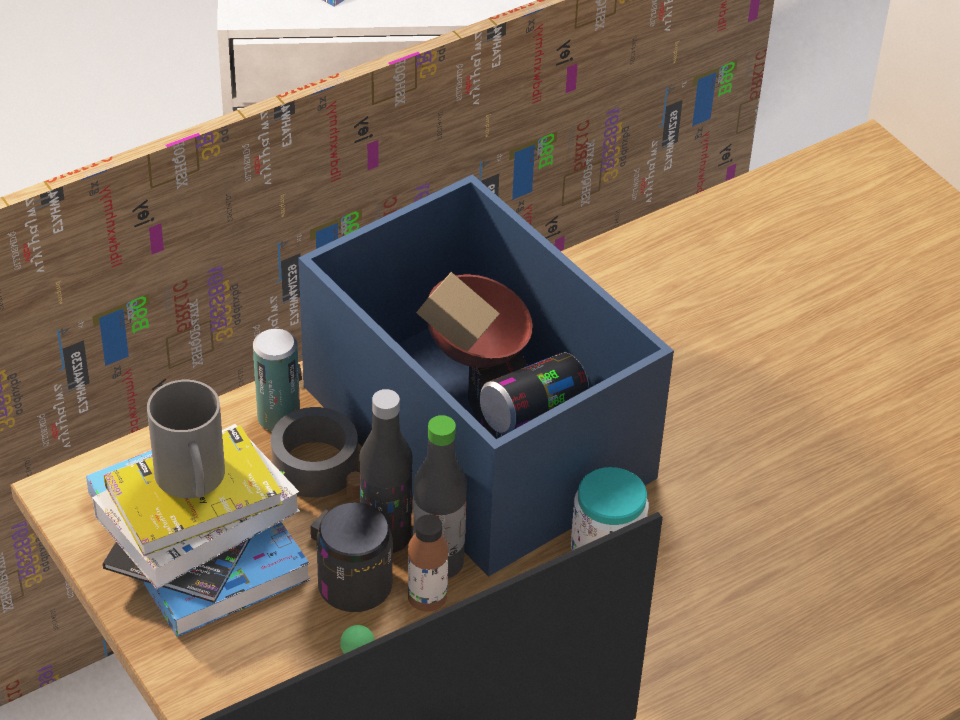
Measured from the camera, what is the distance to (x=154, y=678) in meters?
2.48

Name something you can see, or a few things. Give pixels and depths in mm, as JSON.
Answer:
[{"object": "book", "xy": [198, 515], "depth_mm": 2522}]

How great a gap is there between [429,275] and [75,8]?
6.696 feet

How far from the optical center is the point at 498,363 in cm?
268.9

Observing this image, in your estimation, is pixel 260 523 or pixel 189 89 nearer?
pixel 260 523

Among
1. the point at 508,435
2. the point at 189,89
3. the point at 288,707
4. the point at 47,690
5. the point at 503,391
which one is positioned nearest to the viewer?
the point at 288,707

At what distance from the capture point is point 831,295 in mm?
2948

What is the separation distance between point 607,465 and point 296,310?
2.375 ft

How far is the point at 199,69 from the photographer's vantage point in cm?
446.9

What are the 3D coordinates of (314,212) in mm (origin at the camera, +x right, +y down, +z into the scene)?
(-228, -203, 3072)

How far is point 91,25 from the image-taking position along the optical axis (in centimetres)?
456.0

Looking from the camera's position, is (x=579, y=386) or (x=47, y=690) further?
(x=47, y=690)

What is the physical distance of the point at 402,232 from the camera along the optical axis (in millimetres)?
2726

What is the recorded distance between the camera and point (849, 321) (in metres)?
2.92

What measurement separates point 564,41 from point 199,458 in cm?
97.7

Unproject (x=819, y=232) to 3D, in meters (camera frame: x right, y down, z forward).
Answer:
(0.462, -0.173, 3.036)

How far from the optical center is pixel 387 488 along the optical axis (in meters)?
2.53

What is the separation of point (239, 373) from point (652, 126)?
73.2cm
